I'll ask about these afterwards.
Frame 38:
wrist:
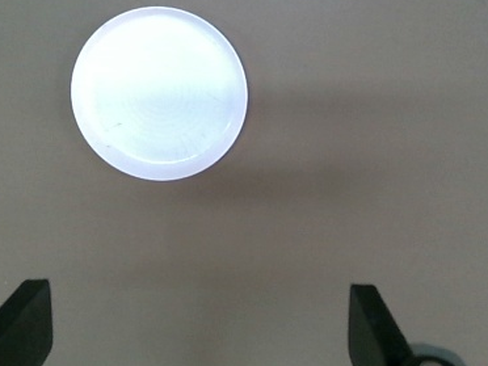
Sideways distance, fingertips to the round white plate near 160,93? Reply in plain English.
Roughly 2.7 in left.
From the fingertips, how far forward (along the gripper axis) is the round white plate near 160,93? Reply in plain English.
Approx. 15.4 in.
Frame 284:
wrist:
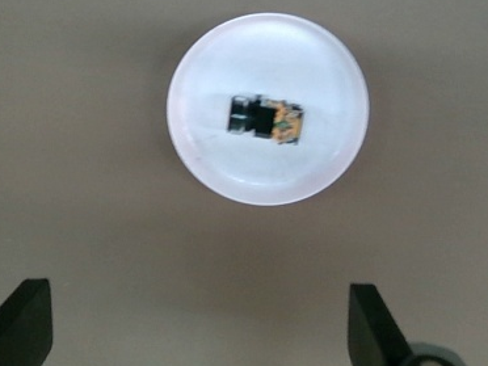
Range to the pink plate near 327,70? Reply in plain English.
It's about 18.5 in away.
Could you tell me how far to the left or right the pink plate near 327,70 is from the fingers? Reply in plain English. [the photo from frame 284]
Best guess: 3.8 in right.
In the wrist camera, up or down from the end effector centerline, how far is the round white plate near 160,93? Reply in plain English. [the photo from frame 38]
A correction of 1.3 in up.
